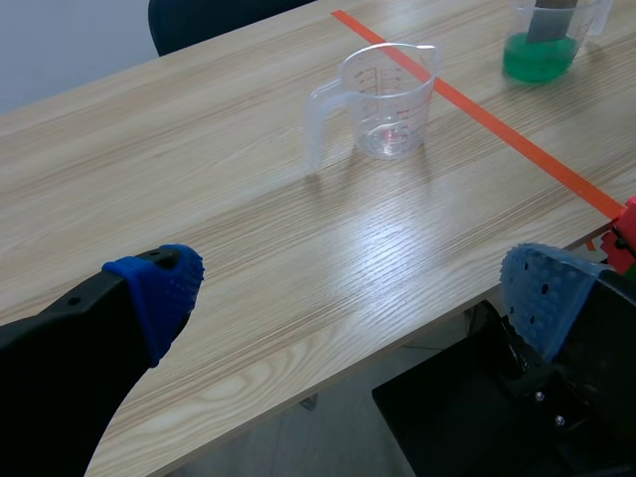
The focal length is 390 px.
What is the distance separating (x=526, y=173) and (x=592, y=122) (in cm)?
10.7

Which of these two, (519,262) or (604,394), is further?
(519,262)

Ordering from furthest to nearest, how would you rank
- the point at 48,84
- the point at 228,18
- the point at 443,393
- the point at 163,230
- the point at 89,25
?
the point at 89,25
the point at 48,84
the point at 228,18
the point at 443,393
the point at 163,230

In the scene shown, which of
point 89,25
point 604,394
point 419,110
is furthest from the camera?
point 89,25

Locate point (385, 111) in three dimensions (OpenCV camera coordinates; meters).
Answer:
(0.057, -0.122, 0.352)

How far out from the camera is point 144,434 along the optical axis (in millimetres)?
275

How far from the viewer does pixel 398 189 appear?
0.38 metres

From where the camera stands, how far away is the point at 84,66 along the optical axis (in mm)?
815

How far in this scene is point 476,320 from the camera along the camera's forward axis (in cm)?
56.8

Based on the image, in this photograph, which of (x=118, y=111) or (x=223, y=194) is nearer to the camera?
(x=223, y=194)

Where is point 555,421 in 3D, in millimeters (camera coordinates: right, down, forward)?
(279, 210, 462)

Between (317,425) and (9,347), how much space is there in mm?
992

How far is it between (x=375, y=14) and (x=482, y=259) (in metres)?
0.48

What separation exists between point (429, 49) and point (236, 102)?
26.2cm

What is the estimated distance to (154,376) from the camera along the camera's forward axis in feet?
0.98

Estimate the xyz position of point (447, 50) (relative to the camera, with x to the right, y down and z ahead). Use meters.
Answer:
(0.170, -0.266, 0.524)

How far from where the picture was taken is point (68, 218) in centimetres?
42.2

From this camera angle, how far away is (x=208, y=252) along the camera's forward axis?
0.37m

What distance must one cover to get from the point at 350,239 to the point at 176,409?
19.5 centimetres

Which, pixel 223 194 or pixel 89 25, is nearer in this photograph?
pixel 223 194

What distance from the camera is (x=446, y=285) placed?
314 millimetres

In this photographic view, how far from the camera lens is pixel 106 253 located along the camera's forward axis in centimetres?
38.3

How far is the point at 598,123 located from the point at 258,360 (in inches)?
16.15
